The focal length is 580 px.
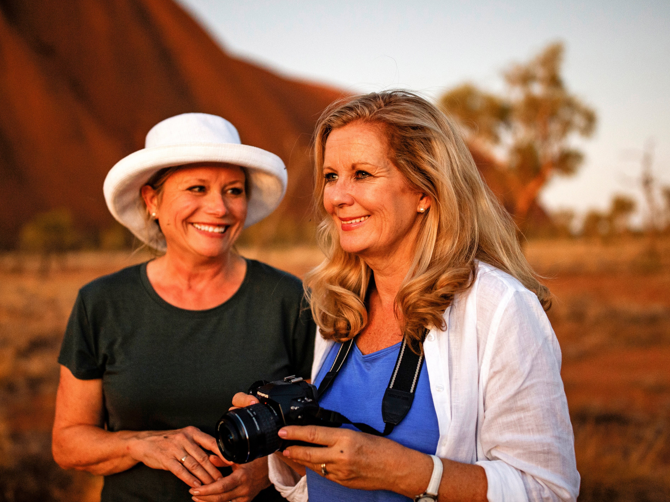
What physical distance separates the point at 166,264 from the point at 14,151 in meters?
28.0

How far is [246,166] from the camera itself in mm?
2312

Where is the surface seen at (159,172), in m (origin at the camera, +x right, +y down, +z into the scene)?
(-0.73, -0.32, 2.36)

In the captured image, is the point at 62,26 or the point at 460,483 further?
the point at 62,26

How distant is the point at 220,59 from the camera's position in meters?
43.9

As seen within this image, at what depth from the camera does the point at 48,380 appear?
8211 mm

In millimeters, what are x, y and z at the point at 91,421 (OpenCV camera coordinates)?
(-903, 632, 2120)

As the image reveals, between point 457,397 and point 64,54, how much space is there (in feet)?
117

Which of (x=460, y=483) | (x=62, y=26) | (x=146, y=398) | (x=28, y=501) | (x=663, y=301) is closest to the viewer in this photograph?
(x=460, y=483)

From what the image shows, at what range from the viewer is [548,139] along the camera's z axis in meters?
15.6

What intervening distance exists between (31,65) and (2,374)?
81.7 feet

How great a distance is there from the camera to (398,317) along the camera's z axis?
1854 millimetres

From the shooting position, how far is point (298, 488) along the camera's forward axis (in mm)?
1970

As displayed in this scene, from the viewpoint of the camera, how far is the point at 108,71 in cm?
3331

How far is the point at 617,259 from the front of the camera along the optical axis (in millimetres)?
19333

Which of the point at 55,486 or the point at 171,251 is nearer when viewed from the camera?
the point at 171,251

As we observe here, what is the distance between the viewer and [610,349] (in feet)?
32.7

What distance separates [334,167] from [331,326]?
54cm

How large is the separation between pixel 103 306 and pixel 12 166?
90.1 feet

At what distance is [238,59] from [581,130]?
127 ft

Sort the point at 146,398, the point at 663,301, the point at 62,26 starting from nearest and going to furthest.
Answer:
the point at 146,398 → the point at 663,301 → the point at 62,26

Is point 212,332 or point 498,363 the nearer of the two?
point 498,363

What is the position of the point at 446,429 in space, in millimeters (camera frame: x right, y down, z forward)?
(299, 481, 1560)
